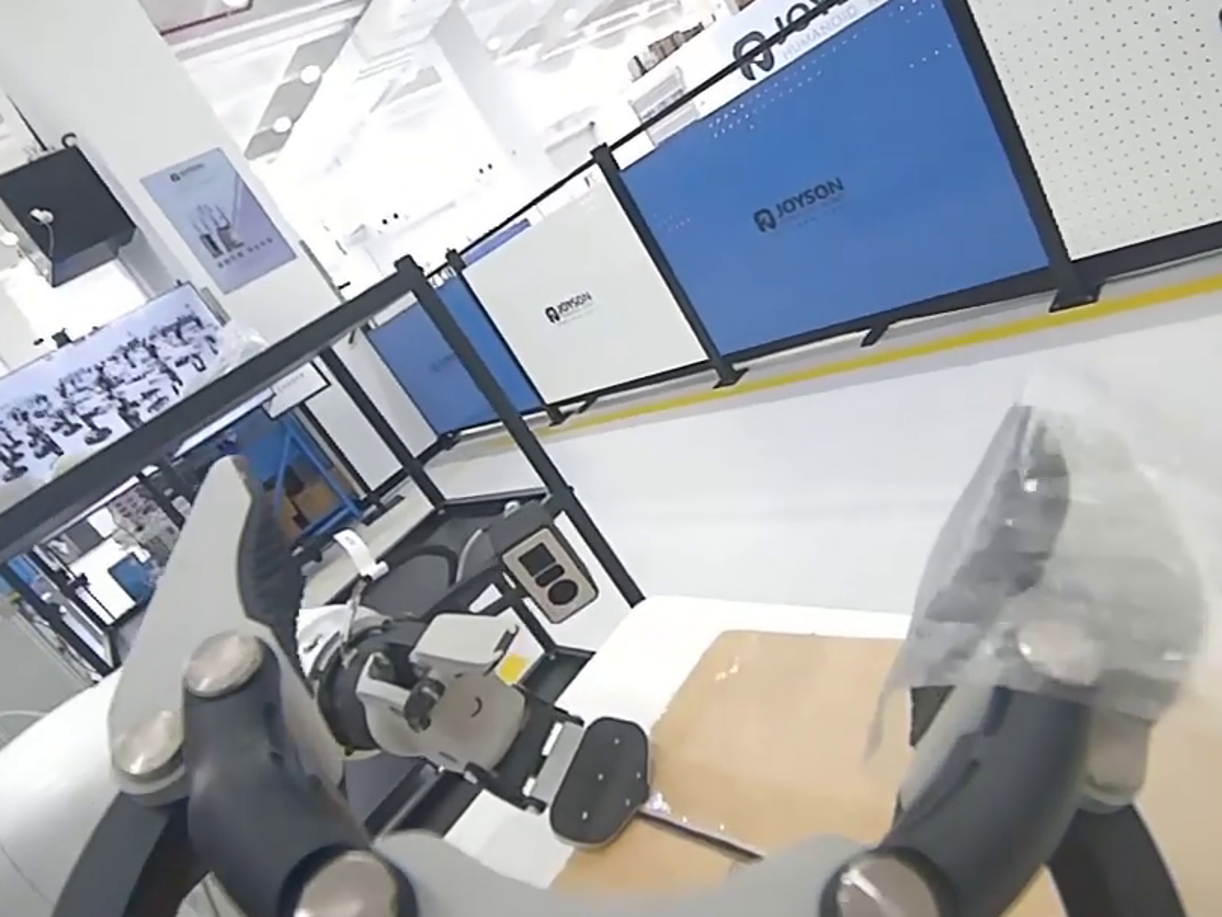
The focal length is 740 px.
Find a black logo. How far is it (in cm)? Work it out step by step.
Position in the image: (790, 207)
Edge pixels: (754, 224), (843, 187)
Apparent span = sqrt((843 - 754)^2 + (224 - 187)^2) = 96 px
Real span ≈ 32.1 cm
Distance = focal length * real span / apparent span = 740 * 32.1 / 96 = 247.4 cm
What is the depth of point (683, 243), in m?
2.670
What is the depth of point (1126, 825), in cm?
7.6
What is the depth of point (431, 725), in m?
0.322
